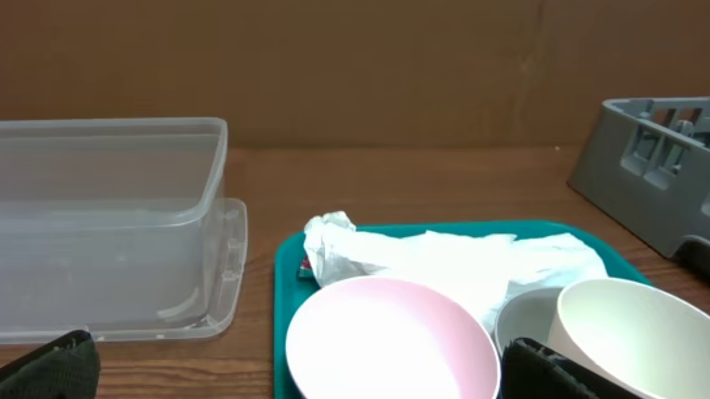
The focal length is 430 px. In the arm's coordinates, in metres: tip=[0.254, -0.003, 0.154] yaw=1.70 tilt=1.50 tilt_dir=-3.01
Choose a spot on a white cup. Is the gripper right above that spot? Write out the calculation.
White cup: pixel (636, 334)
Spot straight below the gripper: below the image
Gap right in the image ~ 0.177 m
Gap up in the image ~ 0.093 m
Image right, in the arm's axes = (cos(yaw), sin(yaw)) = (cos(1.70), sin(1.70)) = (-0.129, 0.992)
Image up, in the arm's axes = (-sin(yaw), cos(yaw)) = (-0.992, -0.129)
Move = gap right * image right + gap up * image up = 0.177 * (-0.129, 0.992) + 0.093 * (-0.992, -0.129) = (-0.115, 0.164) m
Goal = tip + move = (0.254, -0.003) + (-0.115, 0.164) = (0.139, 0.161) m
Length of the move = sqrt((-0.115)**2 + 0.164**2) = 0.200 m
Lined up (within 0.02 m)? 0.200 >= 0.02, so no
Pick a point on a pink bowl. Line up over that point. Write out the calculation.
Pink bowl: pixel (393, 359)
Spot straight below the gripper: below the image
Gap right in the image ~ 0.063 m
Gap up in the image ~ 0.128 m
Image right, in the arm's axes = (cos(yaw), sin(yaw)) = (cos(1.70), sin(1.70)) = (-0.129, 0.992)
Image up, in the arm's axes = (-sin(yaw), cos(yaw)) = (-0.992, -0.129)
Move = gap right * image right + gap up * image up = 0.063 * (-0.129, 0.992) + 0.128 * (-0.992, -0.129) = (-0.135, 0.046) m
Goal = tip + move = (0.254, -0.003) + (-0.135, 0.046) = (0.119, 0.043) m
Length of the move = sqrt((-0.135)**2 + 0.046**2) = 0.143 m
Already lined up (within 0.02 m)? 0.143 >= 0.02, so no
